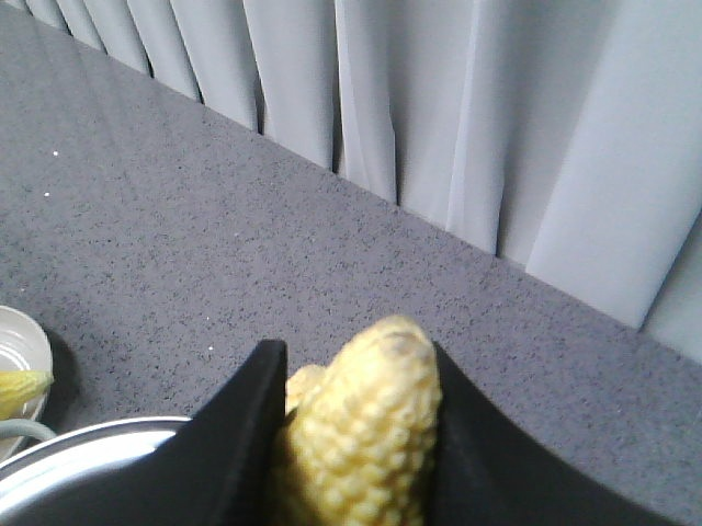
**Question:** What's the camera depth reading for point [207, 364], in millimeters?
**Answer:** 446 mm

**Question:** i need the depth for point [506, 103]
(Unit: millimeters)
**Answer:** 407 mm

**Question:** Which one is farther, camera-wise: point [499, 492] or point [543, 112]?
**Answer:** point [543, 112]

